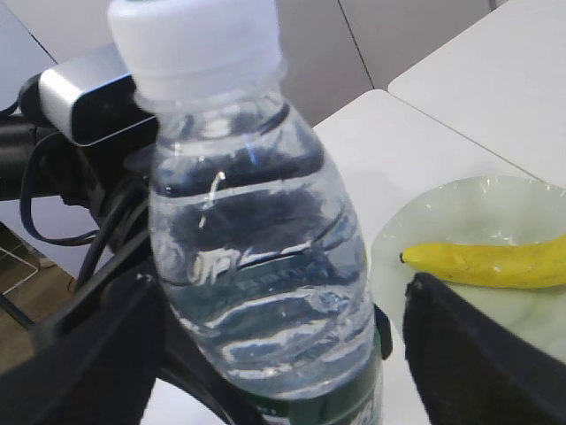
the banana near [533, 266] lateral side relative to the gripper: right
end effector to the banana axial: 9.4 in
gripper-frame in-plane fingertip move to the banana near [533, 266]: 9.5 in to the right / 6.1 in down
